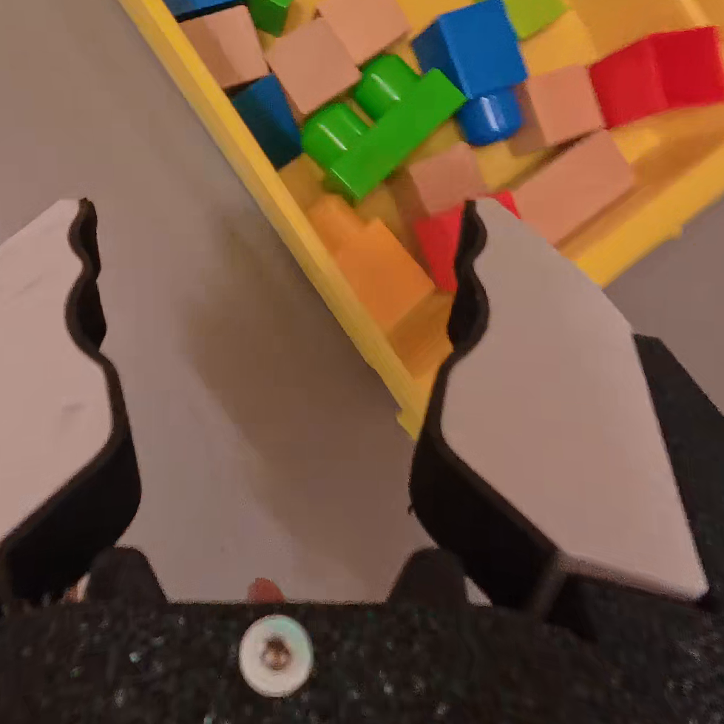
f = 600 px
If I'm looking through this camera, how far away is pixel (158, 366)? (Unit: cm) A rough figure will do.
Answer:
26 centimetres.
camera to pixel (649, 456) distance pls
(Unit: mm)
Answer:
78 millimetres.
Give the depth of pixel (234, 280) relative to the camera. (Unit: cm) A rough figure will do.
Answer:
26 centimetres.
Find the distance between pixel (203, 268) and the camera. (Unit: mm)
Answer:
254 millimetres.
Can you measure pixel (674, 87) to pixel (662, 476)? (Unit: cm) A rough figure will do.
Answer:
23 centimetres.
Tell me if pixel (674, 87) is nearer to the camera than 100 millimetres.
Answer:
Nope.
